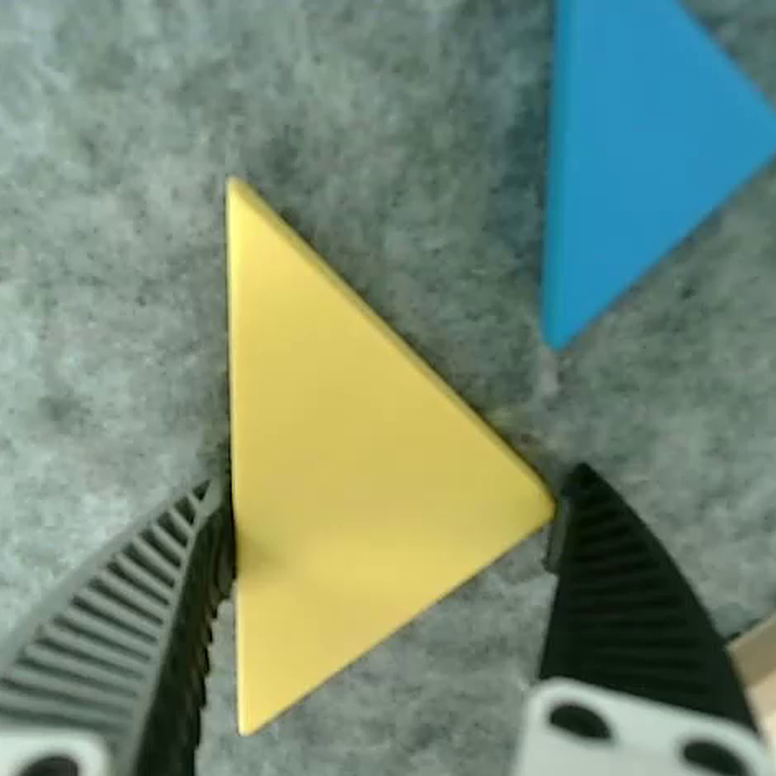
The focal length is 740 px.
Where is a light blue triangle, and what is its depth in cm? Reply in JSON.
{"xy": [630, 148], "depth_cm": 8.5}
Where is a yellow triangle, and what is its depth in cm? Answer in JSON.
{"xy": [334, 477], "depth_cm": 11.1}
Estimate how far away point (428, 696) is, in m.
0.138
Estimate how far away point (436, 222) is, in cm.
9.3
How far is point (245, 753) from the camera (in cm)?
14.7
